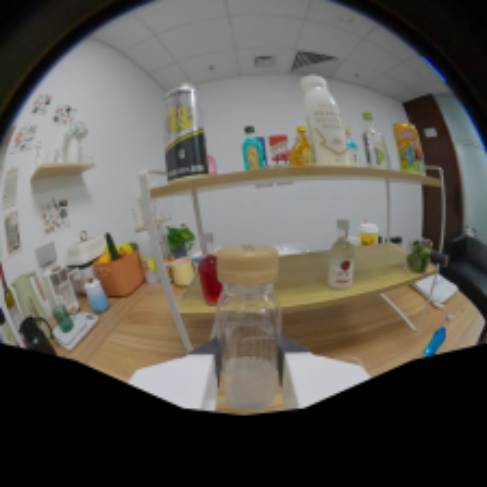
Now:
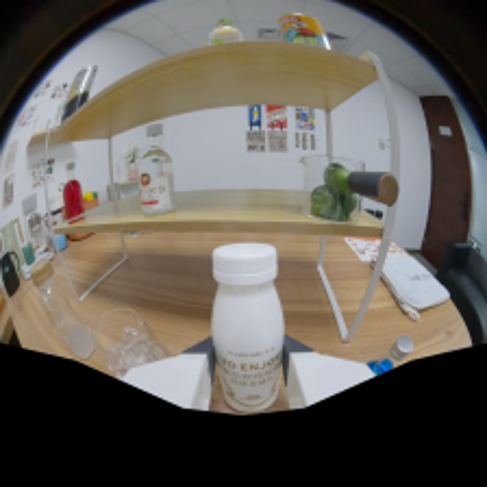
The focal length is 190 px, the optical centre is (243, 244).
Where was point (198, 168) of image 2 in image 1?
[209, 207]
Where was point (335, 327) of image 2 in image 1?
[407, 326]
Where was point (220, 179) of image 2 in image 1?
[232, 216]
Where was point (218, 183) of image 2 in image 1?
[230, 221]
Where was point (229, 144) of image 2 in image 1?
hidden
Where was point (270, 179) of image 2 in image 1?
[280, 211]
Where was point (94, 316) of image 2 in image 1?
hidden
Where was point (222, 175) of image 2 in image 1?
[234, 212]
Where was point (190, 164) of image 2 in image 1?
[200, 203]
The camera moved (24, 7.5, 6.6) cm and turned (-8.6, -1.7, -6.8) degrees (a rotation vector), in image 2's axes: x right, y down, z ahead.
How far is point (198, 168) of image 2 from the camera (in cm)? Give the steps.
In image 1: (209, 207)
Lens distortion: too large to triangulate
Depth by eye: about 191.6 cm
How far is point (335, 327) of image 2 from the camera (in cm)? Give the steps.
In image 1: (407, 326)
Lens distortion: too large to triangulate
Depth by eye: about 23.0 cm
